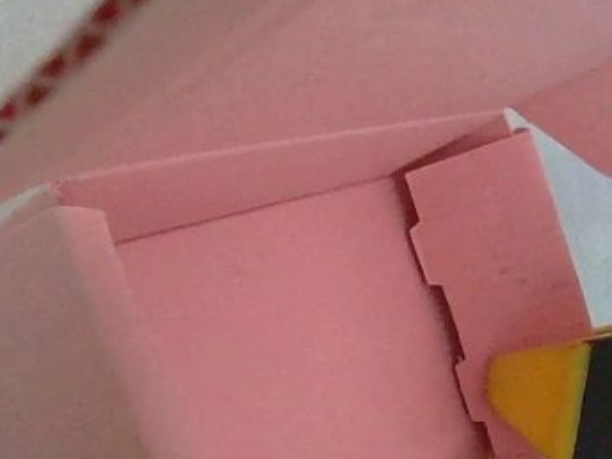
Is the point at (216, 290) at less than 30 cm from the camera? yes
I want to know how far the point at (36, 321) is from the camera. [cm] approx. 9.1 cm
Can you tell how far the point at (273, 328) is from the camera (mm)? approx. 163 mm
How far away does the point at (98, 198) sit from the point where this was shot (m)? approx. 0.102 m
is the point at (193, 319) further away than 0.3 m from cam no
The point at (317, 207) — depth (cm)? approx. 18.6 cm
